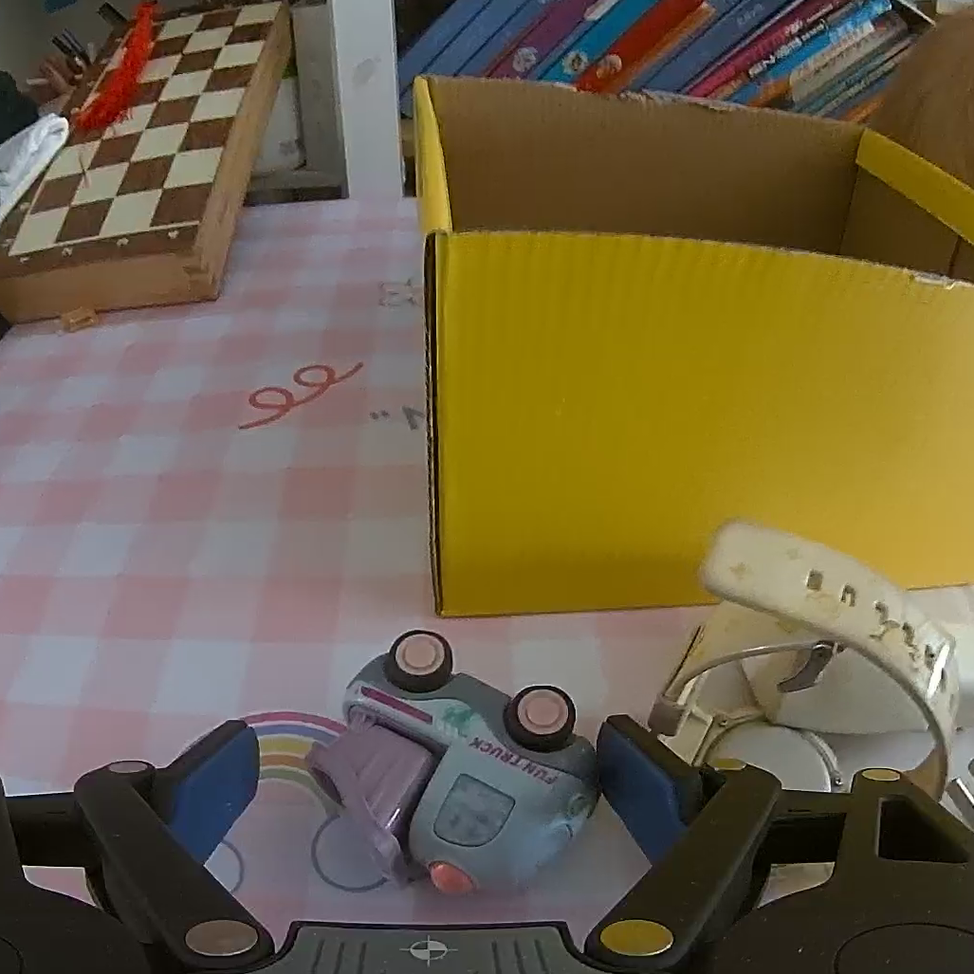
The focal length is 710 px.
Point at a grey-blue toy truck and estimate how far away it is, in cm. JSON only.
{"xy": [478, 783], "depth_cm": 13.4}
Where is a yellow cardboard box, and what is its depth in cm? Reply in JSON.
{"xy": [744, 418], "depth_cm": 15.2}
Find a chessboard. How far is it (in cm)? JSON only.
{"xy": [137, 181], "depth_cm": 33.0}
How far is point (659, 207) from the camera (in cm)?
30.5
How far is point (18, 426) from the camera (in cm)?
28.4
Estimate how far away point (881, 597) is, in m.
0.106
